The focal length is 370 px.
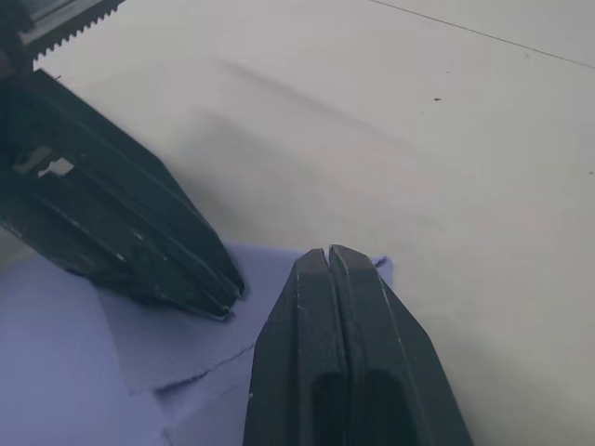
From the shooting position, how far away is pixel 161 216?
9.5cm

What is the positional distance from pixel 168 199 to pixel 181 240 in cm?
1.2

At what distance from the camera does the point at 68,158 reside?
0.10m

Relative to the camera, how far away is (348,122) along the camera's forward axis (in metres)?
0.17

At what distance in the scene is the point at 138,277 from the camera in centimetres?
9.1

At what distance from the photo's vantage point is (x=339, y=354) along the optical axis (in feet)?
0.20

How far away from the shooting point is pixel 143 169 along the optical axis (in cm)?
9.7

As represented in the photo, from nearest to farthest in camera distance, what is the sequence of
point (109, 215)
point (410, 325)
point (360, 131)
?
point (410, 325), point (109, 215), point (360, 131)

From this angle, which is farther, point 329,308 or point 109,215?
point 109,215

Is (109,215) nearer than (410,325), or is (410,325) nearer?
(410,325)

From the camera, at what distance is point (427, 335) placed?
0.219 ft

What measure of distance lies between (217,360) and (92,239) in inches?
1.72

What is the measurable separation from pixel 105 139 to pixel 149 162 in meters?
0.01

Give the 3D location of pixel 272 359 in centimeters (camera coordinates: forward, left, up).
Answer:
(6.1, 0.4, -2.4)

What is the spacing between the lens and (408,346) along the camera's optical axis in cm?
6.3

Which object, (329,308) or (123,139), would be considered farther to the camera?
(123,139)

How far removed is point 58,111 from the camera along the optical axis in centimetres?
9.6

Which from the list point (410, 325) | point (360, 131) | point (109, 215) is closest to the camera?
point (410, 325)

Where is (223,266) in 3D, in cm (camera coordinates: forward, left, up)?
(9.9, 2.0, -1.3)

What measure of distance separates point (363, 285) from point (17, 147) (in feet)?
0.31

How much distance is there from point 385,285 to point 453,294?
0.149 feet

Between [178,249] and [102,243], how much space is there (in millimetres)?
18

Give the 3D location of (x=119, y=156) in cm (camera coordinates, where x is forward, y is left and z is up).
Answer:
(9.6, 4.8, 1.7)
